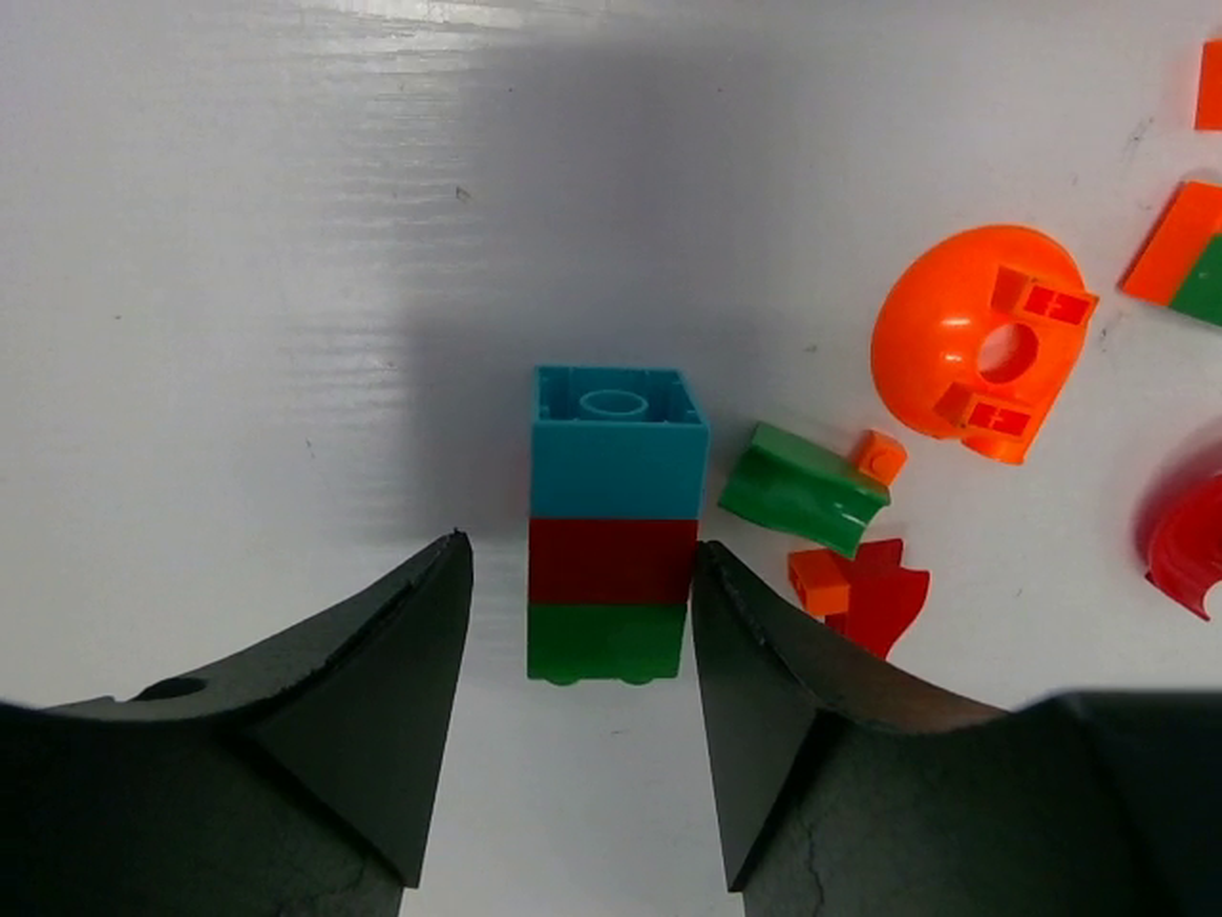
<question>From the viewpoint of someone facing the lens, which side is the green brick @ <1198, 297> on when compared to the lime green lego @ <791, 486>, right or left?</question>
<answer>left</answer>
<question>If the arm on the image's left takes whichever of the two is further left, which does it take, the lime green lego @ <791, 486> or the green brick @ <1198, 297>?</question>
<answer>the lime green lego</answer>
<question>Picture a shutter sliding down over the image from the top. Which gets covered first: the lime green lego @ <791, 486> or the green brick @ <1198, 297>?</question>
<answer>the green brick</answer>
